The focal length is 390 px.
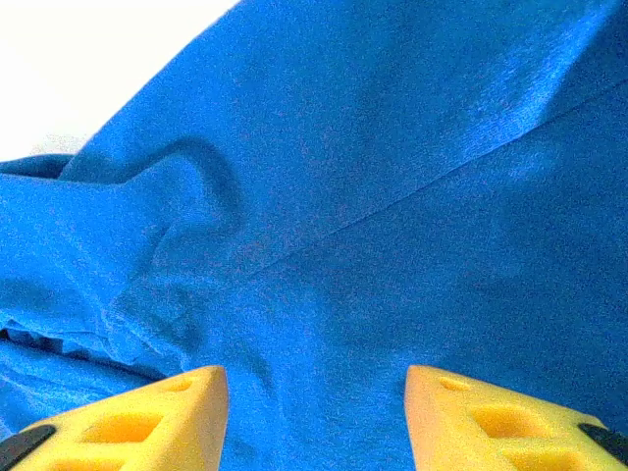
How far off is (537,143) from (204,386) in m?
0.094

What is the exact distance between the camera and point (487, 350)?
0.108 m

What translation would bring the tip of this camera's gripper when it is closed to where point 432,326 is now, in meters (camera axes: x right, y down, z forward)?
(0.034, -0.010, 0.020)

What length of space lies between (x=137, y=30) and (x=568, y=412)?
18.2cm

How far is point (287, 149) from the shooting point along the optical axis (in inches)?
4.84

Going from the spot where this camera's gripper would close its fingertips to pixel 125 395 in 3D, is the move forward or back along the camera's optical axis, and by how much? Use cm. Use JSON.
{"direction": "back", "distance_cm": 1.9}

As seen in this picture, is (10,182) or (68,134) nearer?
(10,182)

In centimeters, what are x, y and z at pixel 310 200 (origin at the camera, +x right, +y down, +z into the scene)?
(-0.1, -1.2, 12.2)

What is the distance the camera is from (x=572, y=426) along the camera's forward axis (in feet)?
0.207

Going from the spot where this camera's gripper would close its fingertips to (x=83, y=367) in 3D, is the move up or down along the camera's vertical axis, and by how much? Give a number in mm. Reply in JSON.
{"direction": "down", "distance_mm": 28}

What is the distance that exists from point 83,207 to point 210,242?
6.0 cm

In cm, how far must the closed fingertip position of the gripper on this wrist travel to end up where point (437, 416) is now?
3.1

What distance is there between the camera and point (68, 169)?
0.164 meters

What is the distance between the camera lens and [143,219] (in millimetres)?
149

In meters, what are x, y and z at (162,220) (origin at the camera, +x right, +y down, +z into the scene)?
(-0.058, -0.007, 0.148)

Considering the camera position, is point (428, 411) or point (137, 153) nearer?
point (428, 411)

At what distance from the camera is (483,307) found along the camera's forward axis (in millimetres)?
107

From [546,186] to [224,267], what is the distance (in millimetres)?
103

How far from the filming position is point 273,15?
11.4cm

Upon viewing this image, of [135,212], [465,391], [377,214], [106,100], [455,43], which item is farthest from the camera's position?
[106,100]

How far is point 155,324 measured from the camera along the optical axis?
156 mm

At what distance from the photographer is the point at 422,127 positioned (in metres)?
0.104

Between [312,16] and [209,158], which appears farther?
[209,158]

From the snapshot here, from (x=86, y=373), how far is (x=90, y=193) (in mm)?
92

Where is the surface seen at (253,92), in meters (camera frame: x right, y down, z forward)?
(-0.020, -0.047, 0.124)

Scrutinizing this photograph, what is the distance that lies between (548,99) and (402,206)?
44 millimetres

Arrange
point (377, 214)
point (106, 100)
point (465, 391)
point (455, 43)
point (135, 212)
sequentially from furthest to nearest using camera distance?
point (106, 100) > point (135, 212) > point (377, 214) > point (455, 43) > point (465, 391)
